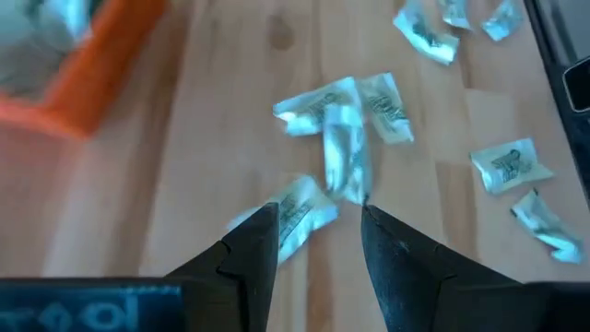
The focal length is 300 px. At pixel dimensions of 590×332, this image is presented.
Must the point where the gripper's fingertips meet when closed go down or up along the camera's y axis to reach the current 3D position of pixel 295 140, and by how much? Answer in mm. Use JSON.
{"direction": "up", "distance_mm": 37}

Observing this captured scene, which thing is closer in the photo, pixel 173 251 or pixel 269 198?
pixel 173 251

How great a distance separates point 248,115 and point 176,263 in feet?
0.33

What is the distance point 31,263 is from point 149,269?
0.06m

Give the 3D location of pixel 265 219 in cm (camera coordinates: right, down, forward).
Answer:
(-1.0, 1.5, 9.2)

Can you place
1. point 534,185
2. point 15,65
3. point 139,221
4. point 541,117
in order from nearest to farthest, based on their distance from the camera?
1. point 15,65
2. point 139,221
3. point 534,185
4. point 541,117

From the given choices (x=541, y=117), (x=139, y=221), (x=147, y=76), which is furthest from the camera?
(x=541, y=117)

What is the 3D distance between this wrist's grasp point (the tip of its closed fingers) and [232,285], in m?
0.06

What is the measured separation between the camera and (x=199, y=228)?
0.17m

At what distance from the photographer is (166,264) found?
0.519 ft

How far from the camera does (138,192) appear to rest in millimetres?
167

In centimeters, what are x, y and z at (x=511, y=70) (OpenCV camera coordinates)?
(19.4, -8.9, 26.8)

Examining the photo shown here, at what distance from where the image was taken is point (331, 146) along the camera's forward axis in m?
0.19

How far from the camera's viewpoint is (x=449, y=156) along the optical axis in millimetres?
220

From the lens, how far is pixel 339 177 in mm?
188

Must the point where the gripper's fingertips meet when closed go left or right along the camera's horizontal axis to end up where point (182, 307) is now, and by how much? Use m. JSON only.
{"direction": "left", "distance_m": 0.025}

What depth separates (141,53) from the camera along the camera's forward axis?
7.69 inches

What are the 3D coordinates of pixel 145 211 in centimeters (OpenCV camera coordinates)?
(-8.4, 2.4, 16.4)

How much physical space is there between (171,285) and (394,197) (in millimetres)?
181

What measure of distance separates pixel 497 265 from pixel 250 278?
0.645ft

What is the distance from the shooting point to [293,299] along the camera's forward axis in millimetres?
165

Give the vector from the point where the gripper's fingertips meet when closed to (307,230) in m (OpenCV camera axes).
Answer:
(-0.004, 0.017, 0.064)

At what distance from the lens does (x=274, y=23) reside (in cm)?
22.7

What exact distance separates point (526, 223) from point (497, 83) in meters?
0.12

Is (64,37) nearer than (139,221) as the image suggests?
Yes

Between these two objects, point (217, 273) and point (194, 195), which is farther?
point (194, 195)

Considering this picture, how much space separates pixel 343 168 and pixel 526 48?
242 millimetres
